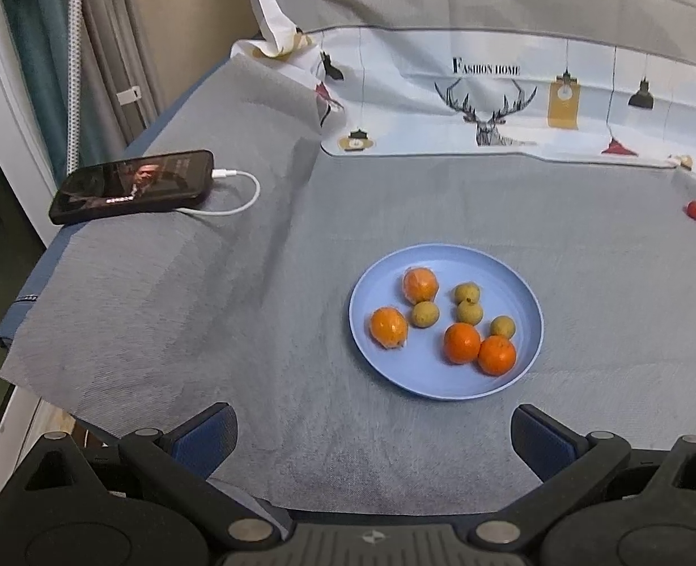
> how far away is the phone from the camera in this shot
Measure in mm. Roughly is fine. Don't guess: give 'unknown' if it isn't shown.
341
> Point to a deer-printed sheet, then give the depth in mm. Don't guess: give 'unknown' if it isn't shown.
502,96, 676 mm
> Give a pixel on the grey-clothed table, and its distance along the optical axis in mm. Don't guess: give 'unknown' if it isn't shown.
287,278, 474 mm
